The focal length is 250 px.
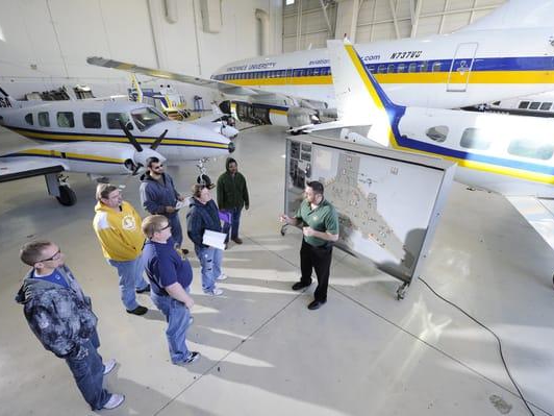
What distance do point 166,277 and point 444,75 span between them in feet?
35.9

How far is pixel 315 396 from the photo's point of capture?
2526mm

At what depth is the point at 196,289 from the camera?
12.7 ft

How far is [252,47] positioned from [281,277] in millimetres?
28532

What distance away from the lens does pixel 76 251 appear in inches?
188

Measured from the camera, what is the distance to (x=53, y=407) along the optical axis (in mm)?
2460

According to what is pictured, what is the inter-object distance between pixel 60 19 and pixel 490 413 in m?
25.3

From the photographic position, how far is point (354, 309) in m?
3.53

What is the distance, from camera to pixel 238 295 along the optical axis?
12.4ft

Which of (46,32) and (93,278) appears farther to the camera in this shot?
(46,32)

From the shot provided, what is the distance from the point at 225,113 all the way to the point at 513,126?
42.3 feet

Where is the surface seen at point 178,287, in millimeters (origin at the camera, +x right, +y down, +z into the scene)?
(-851, 689, 2207)

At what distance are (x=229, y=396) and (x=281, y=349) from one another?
0.72 m

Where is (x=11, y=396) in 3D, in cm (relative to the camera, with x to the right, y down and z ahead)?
(-262, 187, 255)

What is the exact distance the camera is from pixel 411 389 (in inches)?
101

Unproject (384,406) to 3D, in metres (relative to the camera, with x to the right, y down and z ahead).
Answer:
(1.06, 1.93, 2.45)

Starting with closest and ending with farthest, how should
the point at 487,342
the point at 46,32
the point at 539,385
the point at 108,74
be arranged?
1. the point at 539,385
2. the point at 487,342
3. the point at 46,32
4. the point at 108,74

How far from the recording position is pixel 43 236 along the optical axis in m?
5.27

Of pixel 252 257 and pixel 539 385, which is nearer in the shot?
pixel 539 385

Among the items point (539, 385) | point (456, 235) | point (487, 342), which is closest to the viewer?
point (539, 385)

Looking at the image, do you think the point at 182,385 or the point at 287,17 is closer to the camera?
the point at 182,385

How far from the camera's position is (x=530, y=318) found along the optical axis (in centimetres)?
337

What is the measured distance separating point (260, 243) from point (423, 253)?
2.81 metres
